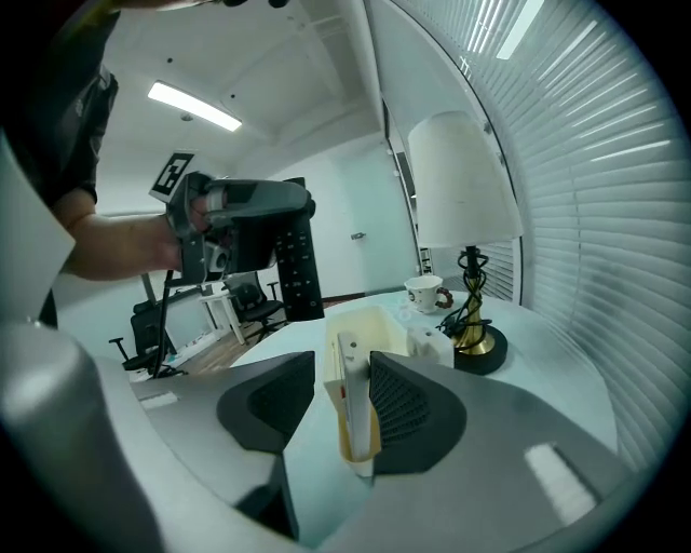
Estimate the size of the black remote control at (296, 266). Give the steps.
Actual span: about 10.3 cm
Edges: (290, 222), (305, 320)
Span in the image = sqrt((305 - 290)^2 + (320 - 222)^2) = 99 px
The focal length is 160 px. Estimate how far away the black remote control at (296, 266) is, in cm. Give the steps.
Depth = focal length * actual span / span in the image = 160 * 10.3 / 99 = 16.6 cm
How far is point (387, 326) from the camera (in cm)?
30.1
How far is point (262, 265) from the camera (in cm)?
18.9
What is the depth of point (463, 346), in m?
0.238
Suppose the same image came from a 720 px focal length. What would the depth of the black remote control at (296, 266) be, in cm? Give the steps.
Depth = focal length * actual span / span in the image = 720 * 10.3 / 99 = 74.9 cm
